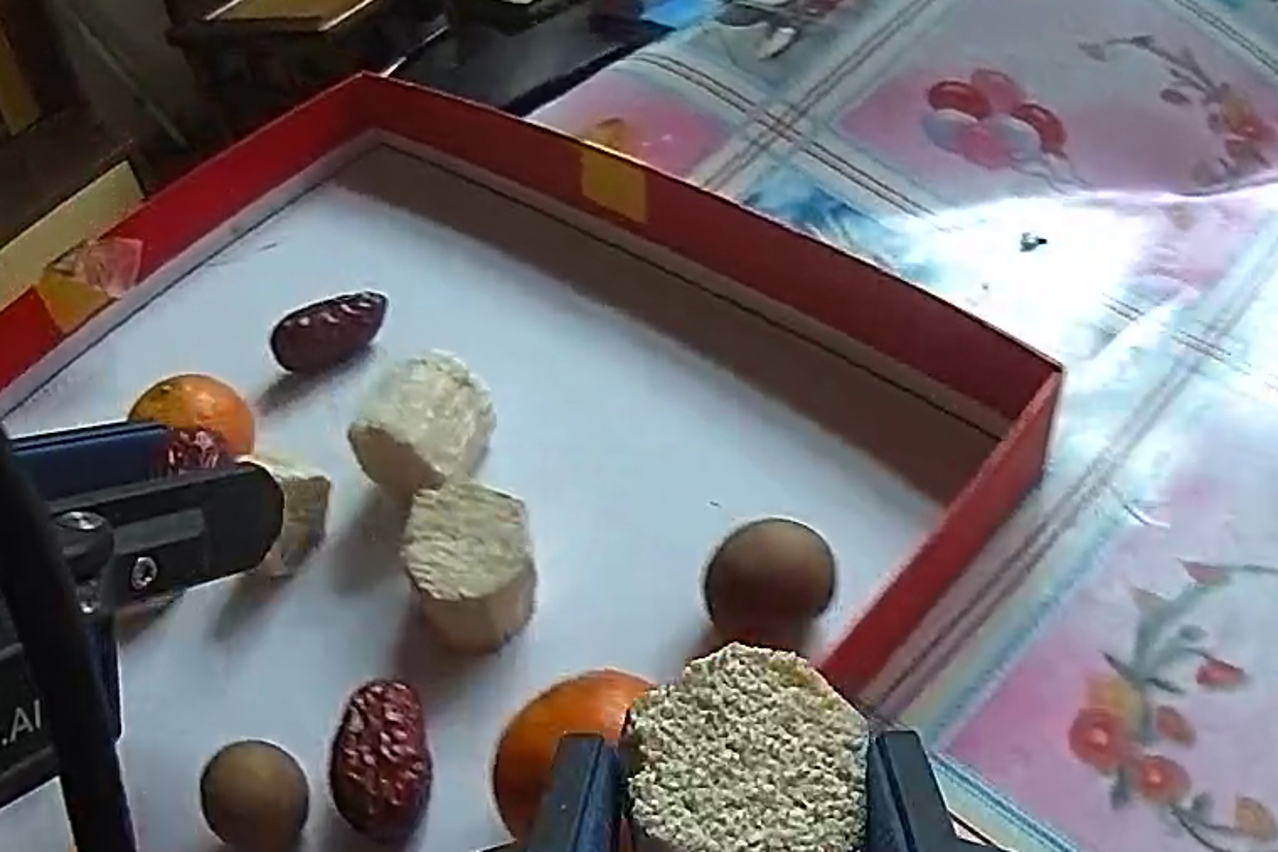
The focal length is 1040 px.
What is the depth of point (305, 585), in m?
0.217
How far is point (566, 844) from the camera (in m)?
0.095
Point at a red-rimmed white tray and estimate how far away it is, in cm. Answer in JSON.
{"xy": [689, 369], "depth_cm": 25.2}
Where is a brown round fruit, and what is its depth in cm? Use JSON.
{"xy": [773, 568], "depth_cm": 19.1}
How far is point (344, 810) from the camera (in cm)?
17.2
